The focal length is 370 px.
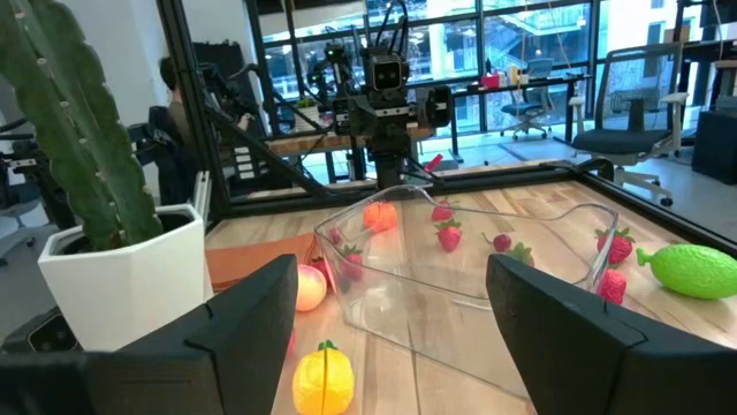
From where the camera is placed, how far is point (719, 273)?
0.347 m

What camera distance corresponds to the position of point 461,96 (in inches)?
136.29

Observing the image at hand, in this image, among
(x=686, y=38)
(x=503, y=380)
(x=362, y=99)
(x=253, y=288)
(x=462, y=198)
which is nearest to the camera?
(x=253, y=288)

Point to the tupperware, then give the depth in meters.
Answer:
(472,259), 0.465 meters

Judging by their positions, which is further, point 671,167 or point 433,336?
point 671,167

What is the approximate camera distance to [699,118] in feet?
9.433

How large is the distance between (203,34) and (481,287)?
12.693 feet

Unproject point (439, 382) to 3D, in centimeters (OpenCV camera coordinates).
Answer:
(6.0, 14.4, 31.0)

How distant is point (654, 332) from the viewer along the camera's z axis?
63mm

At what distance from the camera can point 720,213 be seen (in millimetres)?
2238

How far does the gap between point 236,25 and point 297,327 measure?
12.375 feet

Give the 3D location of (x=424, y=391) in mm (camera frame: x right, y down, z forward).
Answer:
(46, 149, 304)

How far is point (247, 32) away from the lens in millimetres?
3524

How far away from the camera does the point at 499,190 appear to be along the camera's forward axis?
0.744m

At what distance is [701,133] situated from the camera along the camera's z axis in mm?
2860

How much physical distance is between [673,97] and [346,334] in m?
2.806

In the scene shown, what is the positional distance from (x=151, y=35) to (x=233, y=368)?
3794 millimetres

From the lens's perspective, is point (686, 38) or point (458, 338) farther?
point (686, 38)
